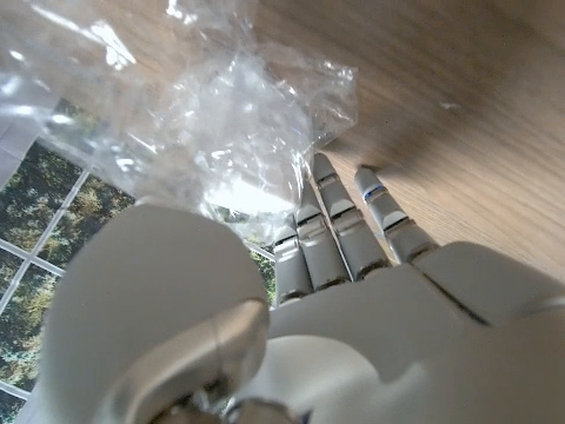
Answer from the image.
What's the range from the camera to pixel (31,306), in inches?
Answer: approximately 20.1 inches
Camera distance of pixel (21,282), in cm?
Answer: approximately 51.5 centimeters
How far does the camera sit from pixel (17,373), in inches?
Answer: approximately 19.3 inches
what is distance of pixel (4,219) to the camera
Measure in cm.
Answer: approximately 53.1 centimeters
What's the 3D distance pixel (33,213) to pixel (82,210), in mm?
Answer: approximately 85 millimeters
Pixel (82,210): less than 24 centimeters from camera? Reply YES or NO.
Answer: NO
